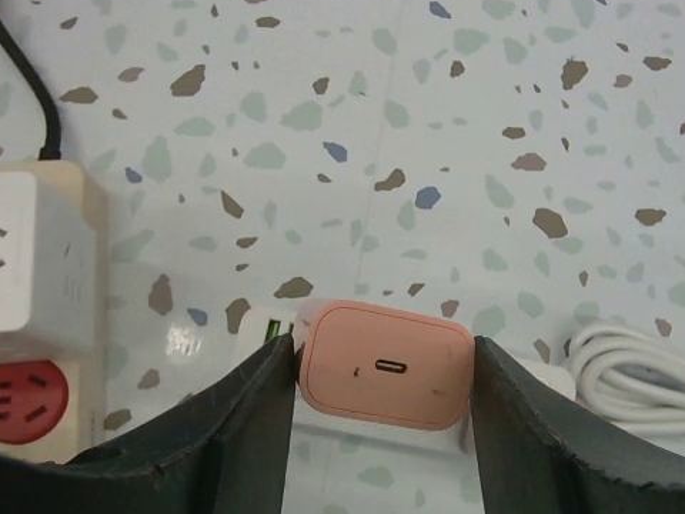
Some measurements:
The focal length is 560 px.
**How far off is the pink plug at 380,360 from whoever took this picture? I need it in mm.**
137 millimetres

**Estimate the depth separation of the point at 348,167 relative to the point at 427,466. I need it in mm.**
47 millimetres

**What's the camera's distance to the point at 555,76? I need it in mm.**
339 millimetres

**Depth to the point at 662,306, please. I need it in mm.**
296 millimetres

